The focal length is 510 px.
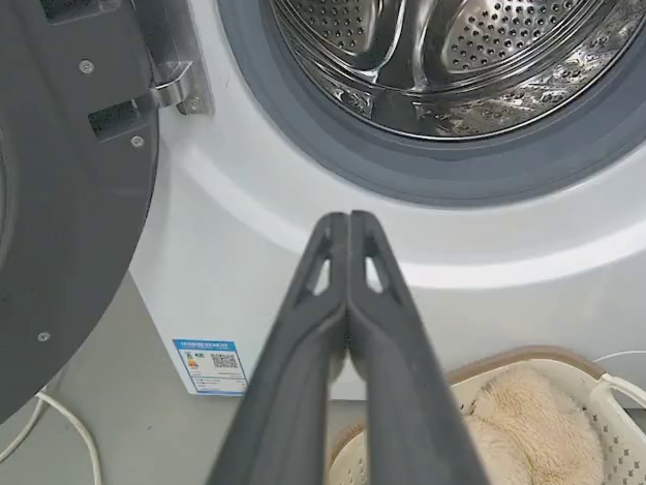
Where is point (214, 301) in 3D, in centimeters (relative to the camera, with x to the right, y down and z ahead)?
(-10.9, 5.8, 51.4)

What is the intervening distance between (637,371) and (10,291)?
0.563 meters

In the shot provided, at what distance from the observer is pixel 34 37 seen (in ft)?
0.884

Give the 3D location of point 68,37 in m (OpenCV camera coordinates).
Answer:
(-0.142, -0.114, 0.279)

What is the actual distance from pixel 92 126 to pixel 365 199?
211mm

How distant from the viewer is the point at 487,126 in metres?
0.456

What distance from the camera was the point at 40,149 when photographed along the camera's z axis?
0.302m

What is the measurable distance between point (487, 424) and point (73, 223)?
1.281ft

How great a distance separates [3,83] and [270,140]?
0.592ft

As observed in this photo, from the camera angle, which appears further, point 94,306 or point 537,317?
point 537,317

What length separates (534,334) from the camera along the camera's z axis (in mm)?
489

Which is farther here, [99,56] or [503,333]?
[503,333]

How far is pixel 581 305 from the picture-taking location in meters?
0.454

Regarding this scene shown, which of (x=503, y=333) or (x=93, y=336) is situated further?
(x=93, y=336)

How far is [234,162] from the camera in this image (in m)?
0.418

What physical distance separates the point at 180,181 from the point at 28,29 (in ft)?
0.542

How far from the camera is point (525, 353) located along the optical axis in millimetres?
494

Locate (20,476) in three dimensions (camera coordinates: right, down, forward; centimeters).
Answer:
(-35.6, 27.3, 63.3)

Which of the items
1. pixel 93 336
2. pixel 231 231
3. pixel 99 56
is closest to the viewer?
pixel 99 56

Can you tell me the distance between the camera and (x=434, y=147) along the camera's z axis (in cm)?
46.6

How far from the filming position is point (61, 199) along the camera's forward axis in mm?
325

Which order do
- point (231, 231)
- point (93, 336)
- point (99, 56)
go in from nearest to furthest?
1. point (99, 56)
2. point (231, 231)
3. point (93, 336)

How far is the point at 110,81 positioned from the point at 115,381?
513 millimetres
